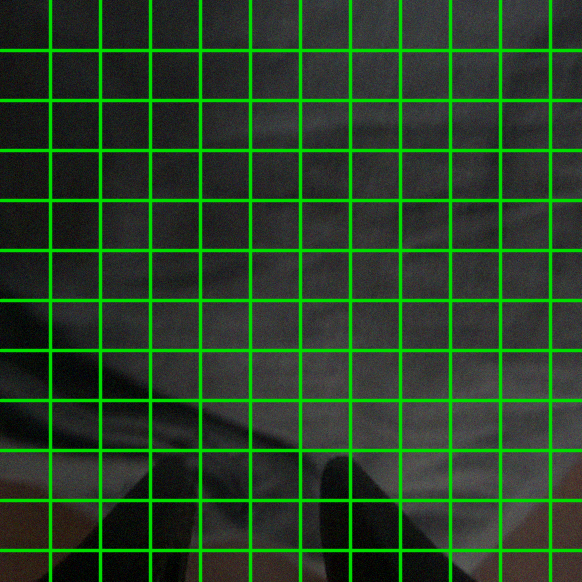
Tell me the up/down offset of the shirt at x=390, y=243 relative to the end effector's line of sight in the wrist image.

0.026 m up

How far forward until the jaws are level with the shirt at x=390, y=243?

0.056 m

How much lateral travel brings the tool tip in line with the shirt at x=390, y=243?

0.035 m to the right

